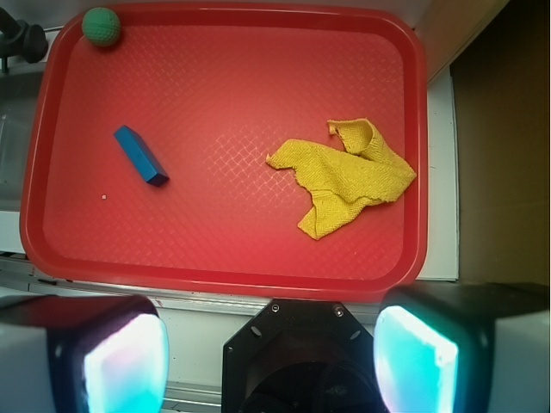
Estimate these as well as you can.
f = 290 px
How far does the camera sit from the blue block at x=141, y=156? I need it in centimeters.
roughly 26.2 centimeters
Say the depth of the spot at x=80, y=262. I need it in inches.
roughly 11.1 inches
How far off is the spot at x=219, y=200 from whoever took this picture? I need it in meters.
roughly 0.285 meters
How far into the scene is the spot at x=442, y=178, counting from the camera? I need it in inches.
roughly 11.1 inches
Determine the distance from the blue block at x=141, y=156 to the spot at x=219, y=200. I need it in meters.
roughly 0.083 meters
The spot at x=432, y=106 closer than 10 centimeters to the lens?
no
